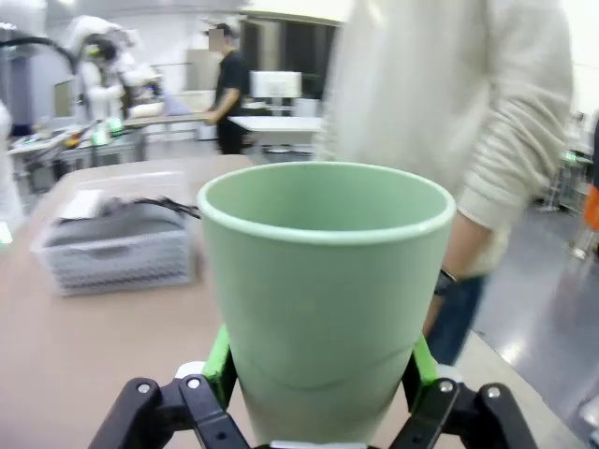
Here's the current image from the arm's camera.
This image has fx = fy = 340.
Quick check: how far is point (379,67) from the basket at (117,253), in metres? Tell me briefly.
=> ~0.435 m
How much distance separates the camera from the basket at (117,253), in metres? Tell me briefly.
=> Looks like 0.368 m.
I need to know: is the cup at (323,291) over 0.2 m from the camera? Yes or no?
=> no
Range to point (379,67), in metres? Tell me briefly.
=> About 0.443 m from the camera.
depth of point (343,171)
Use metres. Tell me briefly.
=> It's 0.131 m away.
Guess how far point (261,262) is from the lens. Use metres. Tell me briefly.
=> Roughly 0.075 m.
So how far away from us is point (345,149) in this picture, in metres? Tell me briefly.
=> About 0.560 m from the camera.
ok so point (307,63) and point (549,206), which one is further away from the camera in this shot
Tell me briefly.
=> Point (307,63).
